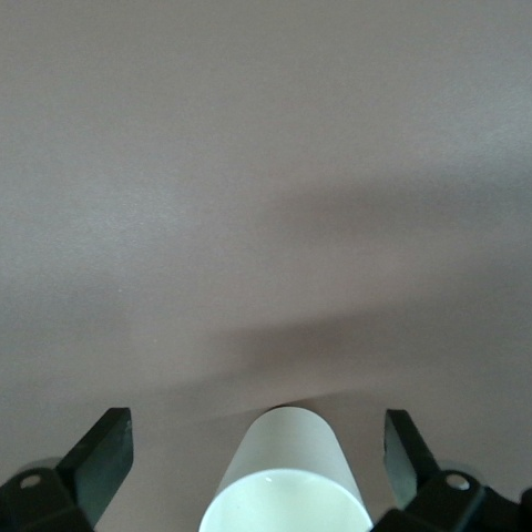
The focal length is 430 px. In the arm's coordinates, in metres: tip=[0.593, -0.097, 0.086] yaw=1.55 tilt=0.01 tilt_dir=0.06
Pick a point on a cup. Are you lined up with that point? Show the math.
Cup: pixel (288, 470)
Spot straight below the gripper: (267, 359)
Gap right in the image ≈ 0.011 m
Gap up in the image ≈ -0.023 m
Image right, in the arm's axes = (cos(yaw), sin(yaw)) = (cos(1.55), sin(1.55)) = (0.021, 1.000)
Image up, in the arm's axes = (-sin(yaw), cos(yaw)) = (-1.000, 0.021)
Move = gap right * image right + gap up * image up = 0.011 * (0.021, 1.000) + (-0.023) * (-1.000, 0.021) = (0.023, 0.011) m
Target = tip + move = (0.593, -0.097) + (0.023, 0.011) = (0.616, -0.086) m
Distance to move = sqrt(0.023^2 + 0.011^2) = 0.025 m
Lined up (within 0.02 m)? 0.025 >= 0.02, so no
